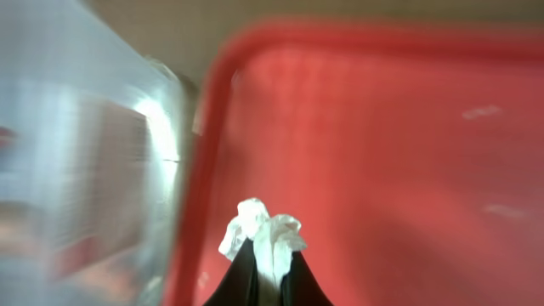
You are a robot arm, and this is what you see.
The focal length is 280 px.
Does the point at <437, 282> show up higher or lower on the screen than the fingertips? Lower
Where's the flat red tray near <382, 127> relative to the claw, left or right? Right
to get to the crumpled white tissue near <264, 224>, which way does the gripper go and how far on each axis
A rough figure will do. 2 millimeters left, 10 millimeters up, 1 millimeter forward
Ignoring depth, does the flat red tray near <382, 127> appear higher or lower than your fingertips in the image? Higher
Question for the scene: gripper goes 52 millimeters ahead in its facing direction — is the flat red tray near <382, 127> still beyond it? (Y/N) Y
